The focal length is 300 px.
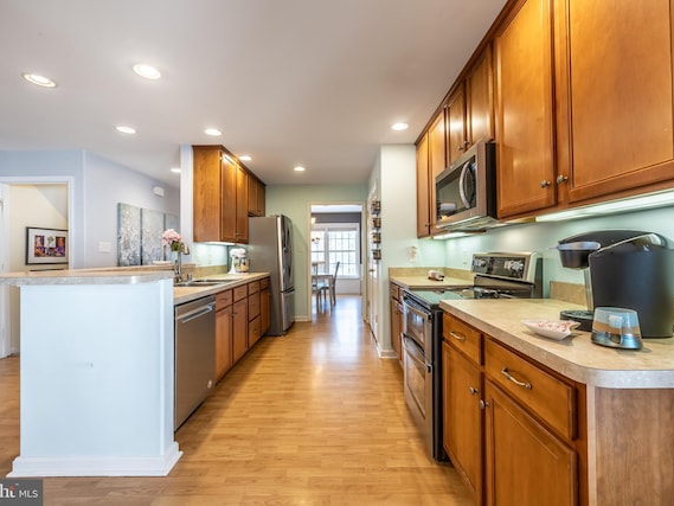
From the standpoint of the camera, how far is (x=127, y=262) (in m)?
4.07

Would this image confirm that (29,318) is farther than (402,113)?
No

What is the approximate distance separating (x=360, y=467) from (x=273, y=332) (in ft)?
9.32

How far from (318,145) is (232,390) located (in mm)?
2530

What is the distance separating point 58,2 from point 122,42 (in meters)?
0.28

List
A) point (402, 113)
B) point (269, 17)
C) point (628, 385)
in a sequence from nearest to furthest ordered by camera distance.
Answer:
point (628, 385)
point (269, 17)
point (402, 113)

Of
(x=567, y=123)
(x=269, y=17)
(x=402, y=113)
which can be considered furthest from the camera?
(x=402, y=113)

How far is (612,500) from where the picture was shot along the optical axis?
67 centimetres

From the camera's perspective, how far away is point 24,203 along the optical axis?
12.3 ft

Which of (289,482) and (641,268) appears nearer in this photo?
(641,268)

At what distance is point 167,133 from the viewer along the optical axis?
2.98 metres

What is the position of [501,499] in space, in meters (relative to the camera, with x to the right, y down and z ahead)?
(0.57, 0.85, 1.05)

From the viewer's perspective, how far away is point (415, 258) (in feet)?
10.8

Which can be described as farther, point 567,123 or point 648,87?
point 567,123

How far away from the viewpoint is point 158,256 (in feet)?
15.9

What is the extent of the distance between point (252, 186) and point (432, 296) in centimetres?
346

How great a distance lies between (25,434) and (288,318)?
3.04 metres

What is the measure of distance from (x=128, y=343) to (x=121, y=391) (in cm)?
26

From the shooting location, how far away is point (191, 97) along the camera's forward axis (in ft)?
7.52

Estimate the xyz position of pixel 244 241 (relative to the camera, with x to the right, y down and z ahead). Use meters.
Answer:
(-1.26, -0.16, 4.18)

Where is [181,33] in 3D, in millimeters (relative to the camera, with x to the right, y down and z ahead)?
(-827, -1170, 1637)

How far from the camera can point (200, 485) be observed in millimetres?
1527

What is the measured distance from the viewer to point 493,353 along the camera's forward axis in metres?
1.10
